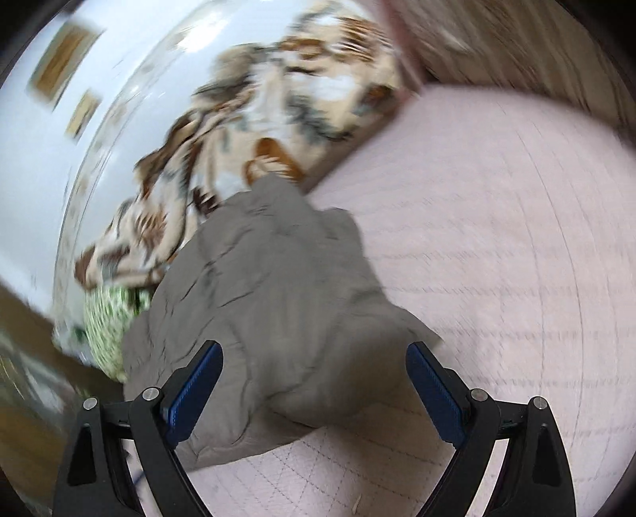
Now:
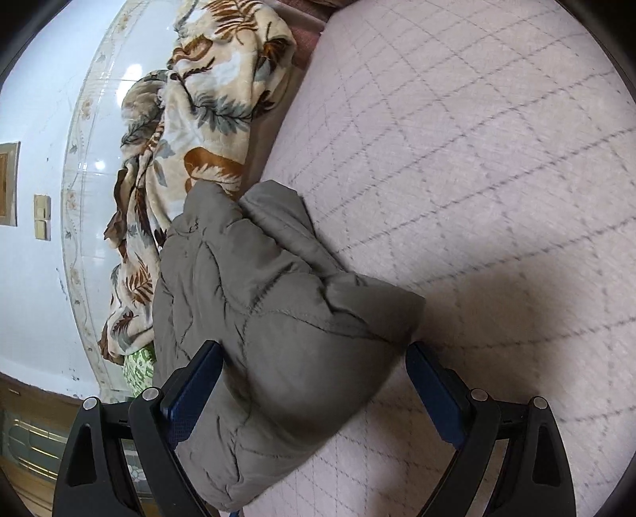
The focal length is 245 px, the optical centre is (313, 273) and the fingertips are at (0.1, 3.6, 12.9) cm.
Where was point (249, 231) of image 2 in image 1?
[322, 245]
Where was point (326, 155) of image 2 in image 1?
[393, 212]
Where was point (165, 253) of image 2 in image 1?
[211, 218]
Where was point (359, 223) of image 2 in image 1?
[406, 276]
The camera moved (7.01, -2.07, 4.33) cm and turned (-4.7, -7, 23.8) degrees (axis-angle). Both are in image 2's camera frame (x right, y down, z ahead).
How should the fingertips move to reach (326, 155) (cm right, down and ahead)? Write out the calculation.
In image 1: (393, 212)
Lens distortion: small
With the camera's turn undone = (393, 212) rotated by (4.7, 7, -23.8) degrees = (391, 152)
Disparity in x = 391 − 326 = 65 px
Pixels from centre = 391 − 313 = 78 px
Depth = (focal length × move right − pixels from centre × move ahead) ÷ disparity = (245 × 7.01 − 78 × 4.33) ÷ 65 = (1717.45 − 337.74) ÷ 65 = 1379.71 ÷ 65 = 21.2 cm
Right of the camera ≈ 1.2 cm
Down from the camera ≈ -11.2 cm
Offset = (right, down, depth) − fingertips = (1.2, -11.2, 21.2) − (0.1, 3.6, 12.9) = (1.1, -14.8, 8.3) cm
Between the fingers? no
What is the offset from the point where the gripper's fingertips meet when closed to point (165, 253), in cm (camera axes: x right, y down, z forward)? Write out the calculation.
In image 1: (211, 218)
Lens distortion: too large to triangulate
Depth ≈ 26.8 cm
Right of the camera ≈ -18.7 cm
Down from the camera ≈ -2.5 cm
Offset = (right, down, depth) − fingertips = (-18.7, -2.5, 26.8) − (0.1, 3.6, 12.9) = (-18.8, -6.1, 13.9) cm
Between the fingers? no
